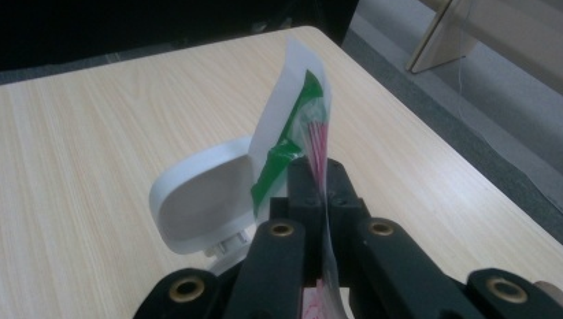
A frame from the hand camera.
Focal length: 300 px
How far back from the lens is point (128, 262)? Roughly is fine.
27 centimeters
Which is the closer of the two, point (156, 249) or point (325, 271)?
point (325, 271)
What depth does the camera see point (555, 52) at? Roughly is fine.
111 centimeters
What's the camera depth reading for point (510, 256)? Roughly is fine.
33 centimeters
What distance is point (11, 52) from the camera at? Roughly is fine.
56 centimeters
distance camera point (417, 17)
Roughly is fine.
189 centimeters
What distance separates point (11, 52) from point (417, 17)? Roughly is fine.
204 centimeters
